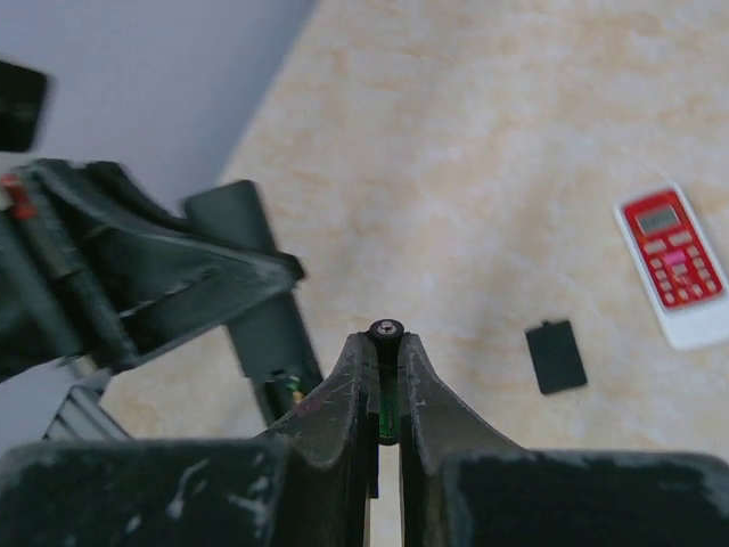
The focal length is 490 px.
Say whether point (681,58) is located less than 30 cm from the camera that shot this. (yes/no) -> no
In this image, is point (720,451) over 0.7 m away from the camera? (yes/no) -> no
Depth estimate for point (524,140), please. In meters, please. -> around 0.478 m
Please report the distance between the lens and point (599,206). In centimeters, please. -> around 41.8 cm
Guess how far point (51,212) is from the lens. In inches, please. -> around 8.7 in
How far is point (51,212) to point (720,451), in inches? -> around 16.5 in
